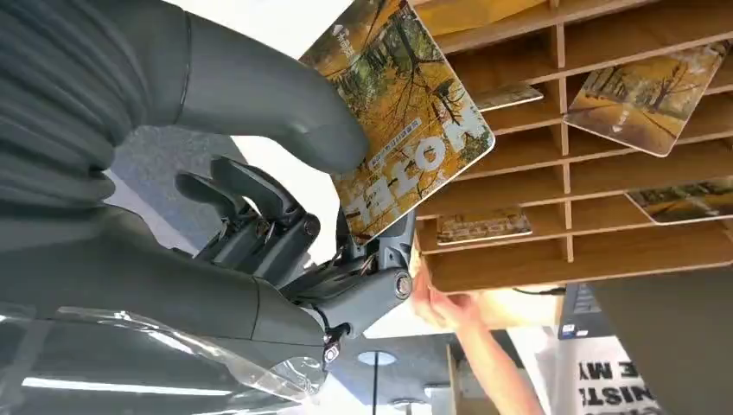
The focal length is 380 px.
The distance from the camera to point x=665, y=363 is 287 mm.
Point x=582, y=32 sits 221 mm from the camera.
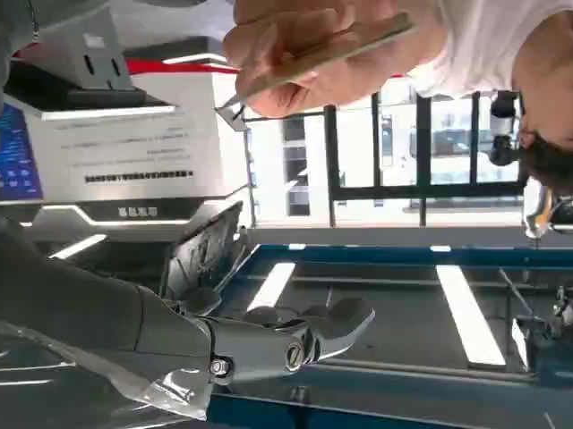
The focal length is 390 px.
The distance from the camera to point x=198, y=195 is 5193 mm.
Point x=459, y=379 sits 2048 mm from the camera.
